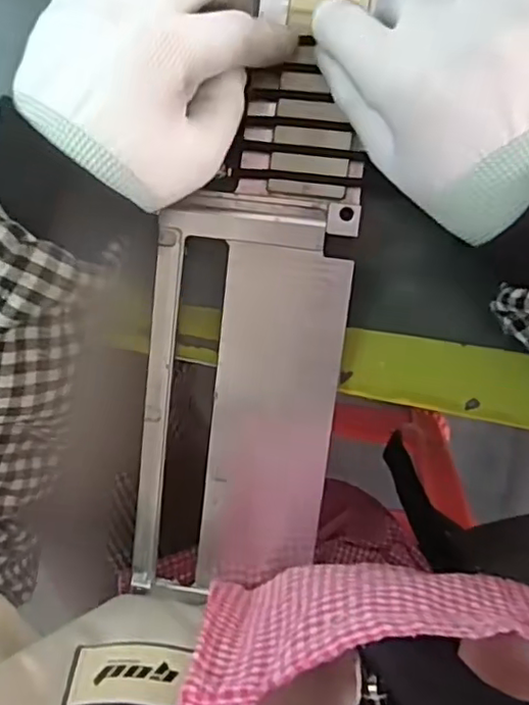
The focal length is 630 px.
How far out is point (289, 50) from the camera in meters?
0.248

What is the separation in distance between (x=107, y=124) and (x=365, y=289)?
13.8 cm

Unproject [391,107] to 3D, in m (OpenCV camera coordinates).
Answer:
(0.043, -0.083, 0.208)

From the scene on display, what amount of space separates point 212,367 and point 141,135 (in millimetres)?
119

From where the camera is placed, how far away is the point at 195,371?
29.0 centimetres

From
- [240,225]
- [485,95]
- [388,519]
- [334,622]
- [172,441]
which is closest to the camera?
[485,95]

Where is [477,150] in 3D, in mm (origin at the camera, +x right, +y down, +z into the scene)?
(70, -67, 205)

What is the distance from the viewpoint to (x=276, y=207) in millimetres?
270

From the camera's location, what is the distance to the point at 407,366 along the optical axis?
290 mm

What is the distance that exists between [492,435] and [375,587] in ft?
2.712

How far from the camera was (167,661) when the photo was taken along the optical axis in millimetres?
240

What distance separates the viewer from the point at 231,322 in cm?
28.3

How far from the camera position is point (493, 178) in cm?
21.3

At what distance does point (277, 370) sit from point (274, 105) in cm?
11.8

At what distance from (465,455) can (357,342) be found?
805mm

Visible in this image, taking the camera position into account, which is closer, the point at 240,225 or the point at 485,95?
the point at 485,95

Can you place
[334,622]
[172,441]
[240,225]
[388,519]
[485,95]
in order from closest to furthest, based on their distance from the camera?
[485,95], [334,622], [240,225], [172,441], [388,519]

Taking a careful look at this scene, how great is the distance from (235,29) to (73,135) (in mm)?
72

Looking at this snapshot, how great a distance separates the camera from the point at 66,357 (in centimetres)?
24.3

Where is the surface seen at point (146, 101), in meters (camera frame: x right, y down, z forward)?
(-0.039, -0.084, 0.198)

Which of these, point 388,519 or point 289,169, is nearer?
point 289,169

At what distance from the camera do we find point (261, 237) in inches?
10.52
